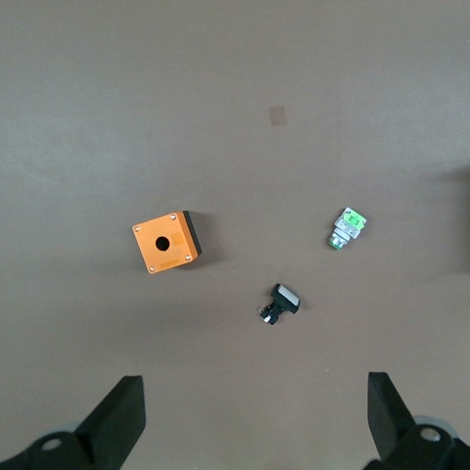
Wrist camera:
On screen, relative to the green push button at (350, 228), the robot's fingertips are lower.
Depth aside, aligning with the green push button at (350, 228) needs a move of 11.5 cm to the right and 4.1 cm up.
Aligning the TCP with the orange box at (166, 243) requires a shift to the left.
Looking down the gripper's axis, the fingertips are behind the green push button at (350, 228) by 43.2 cm.
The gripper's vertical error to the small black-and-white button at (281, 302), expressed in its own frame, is 7.6 cm down.
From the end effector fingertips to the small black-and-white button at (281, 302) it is 44.3 cm.
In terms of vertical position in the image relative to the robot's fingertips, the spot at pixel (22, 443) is further down.
